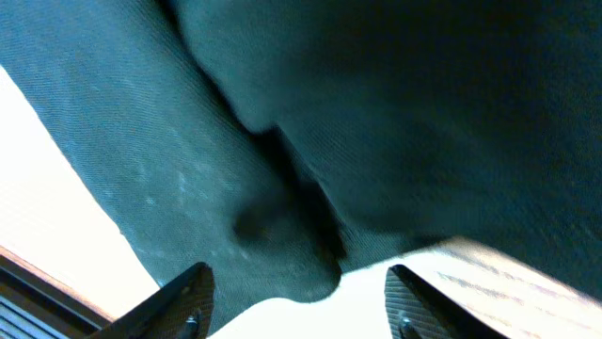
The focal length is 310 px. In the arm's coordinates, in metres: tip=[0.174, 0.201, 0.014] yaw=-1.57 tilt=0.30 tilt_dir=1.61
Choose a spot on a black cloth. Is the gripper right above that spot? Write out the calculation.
Black cloth: pixel (283, 131)
Going straight down, the gripper lands at: (312, 246)
Error right in the picture: about -0.012 m
Error up in the picture: about 0.041 m
Picture right, in the arm's axes = (cos(yaw), sin(yaw)) = (cos(-1.57), sin(-1.57)) = (0.001, -1.000)
Picture up, in the arm's axes = (-sin(yaw), cos(yaw)) = (1.000, 0.001)
Move = error right * picture right + error up * picture up = -0.012 * (0.001, -1.000) + 0.041 * (1.000, 0.001) = (0.041, 0.012) m
Target = tip + move = (0.174, 0.201) + (0.041, 0.012) = (0.215, 0.213) m
Distance to move = sqrt(0.041^2 + 0.012^2) = 0.043 m
Lined up (within 0.02 m)? 0.043 >= 0.02, so no
